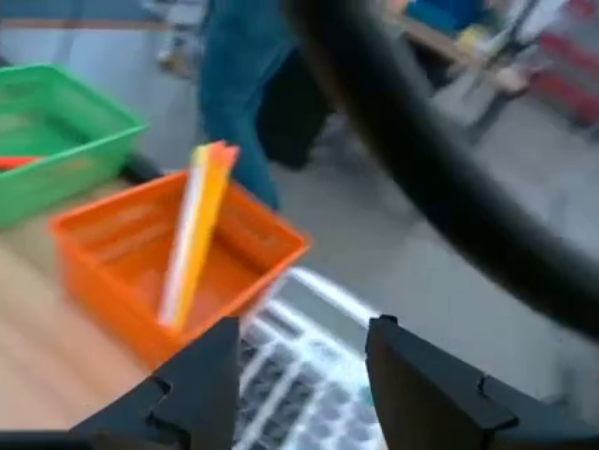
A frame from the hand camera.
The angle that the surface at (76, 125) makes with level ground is 83 degrees.
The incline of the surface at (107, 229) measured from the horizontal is 82 degrees.
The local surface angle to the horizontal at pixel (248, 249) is 83 degrees.
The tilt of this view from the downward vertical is 61 degrees.
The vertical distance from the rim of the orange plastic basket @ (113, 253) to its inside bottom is 0.056m.
